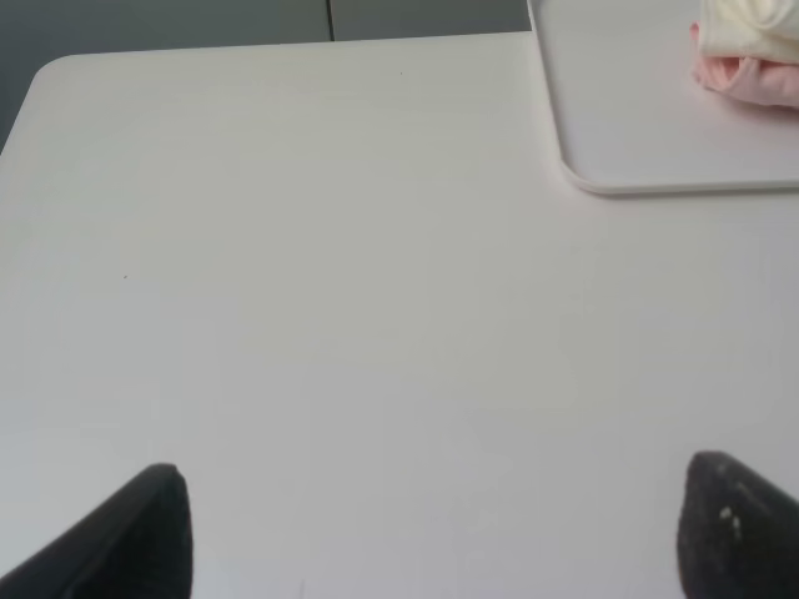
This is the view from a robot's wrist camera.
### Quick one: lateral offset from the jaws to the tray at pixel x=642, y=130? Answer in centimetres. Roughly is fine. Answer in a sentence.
For the fingers to line up with the tray at pixel x=642, y=130, the hand should shift 16 centimetres to the right.

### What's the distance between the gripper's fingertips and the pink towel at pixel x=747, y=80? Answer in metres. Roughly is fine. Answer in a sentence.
Measured at the fingertips, my distance to the pink towel at pixel x=747, y=80 is 0.44 metres.

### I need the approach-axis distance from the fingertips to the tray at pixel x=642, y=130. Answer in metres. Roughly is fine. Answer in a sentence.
The along-axis distance from the fingertips to the tray at pixel x=642, y=130 works out to 0.42 metres.

